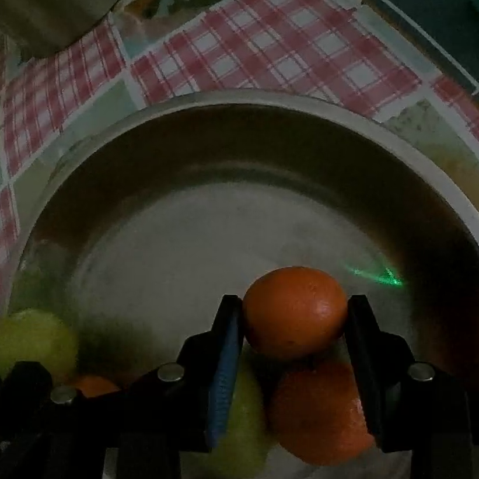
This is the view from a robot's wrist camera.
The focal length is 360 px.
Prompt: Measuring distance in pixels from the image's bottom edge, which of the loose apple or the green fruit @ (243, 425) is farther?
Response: the loose apple

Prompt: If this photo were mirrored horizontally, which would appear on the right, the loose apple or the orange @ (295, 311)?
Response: the loose apple

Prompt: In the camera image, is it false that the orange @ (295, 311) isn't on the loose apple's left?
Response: no

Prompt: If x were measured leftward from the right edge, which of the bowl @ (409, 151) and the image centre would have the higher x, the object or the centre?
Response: the centre

